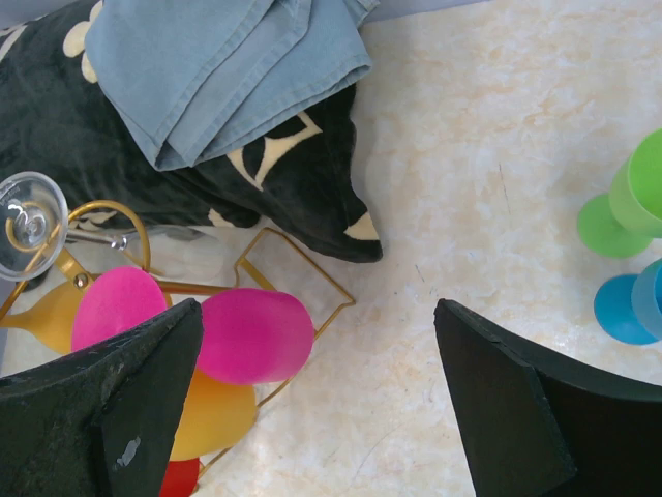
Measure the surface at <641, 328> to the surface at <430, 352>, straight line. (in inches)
I'd say 8.7 inches.
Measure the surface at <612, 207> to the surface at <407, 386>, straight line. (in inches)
I'd say 11.5 inches.
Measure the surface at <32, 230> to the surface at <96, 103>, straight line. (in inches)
I'd say 10.9 inches.
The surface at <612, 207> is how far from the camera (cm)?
Looks like 35.2 centimetres.
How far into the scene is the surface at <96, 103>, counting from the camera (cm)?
That's 46.9 centimetres.
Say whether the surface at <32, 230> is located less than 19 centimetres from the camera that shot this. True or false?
false
